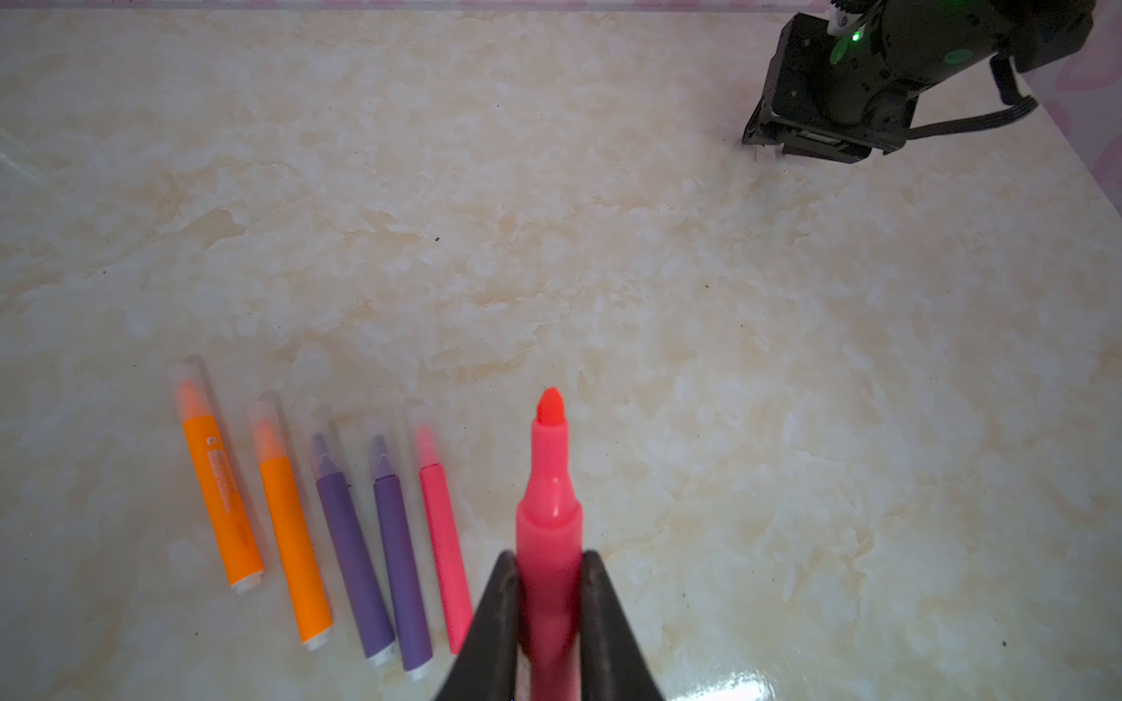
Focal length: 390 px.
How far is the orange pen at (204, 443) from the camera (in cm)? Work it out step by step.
Actual size: about 14.0 cm
Edges: (178, 363), (251, 588)
Size in pixels = sqrt((251 - 178)^2 + (588 - 363)^2) = 237 px
Distance from the camera = focal length * actual size / size in pixels = 390 * 14.0 / 237 = 23.0 cm
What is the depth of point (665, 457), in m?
0.269
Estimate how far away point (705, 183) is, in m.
0.352
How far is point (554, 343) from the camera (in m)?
0.287
